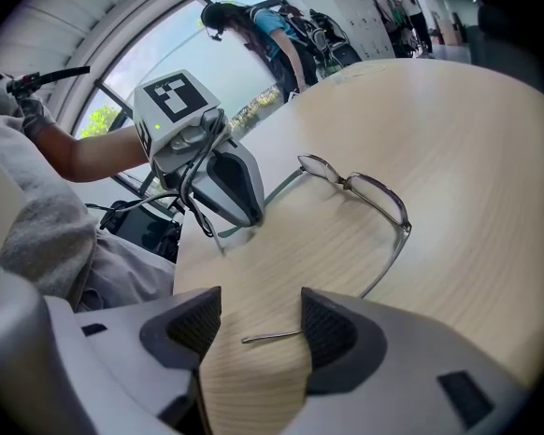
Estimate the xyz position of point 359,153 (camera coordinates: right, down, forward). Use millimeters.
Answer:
(109, -79, 154)

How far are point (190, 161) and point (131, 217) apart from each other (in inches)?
59.87

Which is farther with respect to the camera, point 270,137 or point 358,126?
point 270,137

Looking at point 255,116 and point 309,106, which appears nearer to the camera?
point 309,106

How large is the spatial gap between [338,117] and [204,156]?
24.6cm

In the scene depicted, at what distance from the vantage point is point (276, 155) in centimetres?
26.5

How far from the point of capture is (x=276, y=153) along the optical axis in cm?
27.0

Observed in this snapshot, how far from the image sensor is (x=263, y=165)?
274 millimetres

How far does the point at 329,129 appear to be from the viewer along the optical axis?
0.709 ft

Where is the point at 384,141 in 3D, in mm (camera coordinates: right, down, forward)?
(142, -94, 141)

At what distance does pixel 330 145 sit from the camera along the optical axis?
192mm

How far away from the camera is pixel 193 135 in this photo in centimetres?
13.2

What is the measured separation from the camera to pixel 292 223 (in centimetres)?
15.4

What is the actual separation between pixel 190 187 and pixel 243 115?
2.180 meters

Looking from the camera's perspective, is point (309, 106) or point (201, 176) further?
point (309, 106)

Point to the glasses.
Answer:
(355, 189)

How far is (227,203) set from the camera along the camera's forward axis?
0.157 meters

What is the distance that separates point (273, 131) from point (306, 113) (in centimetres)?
9.8
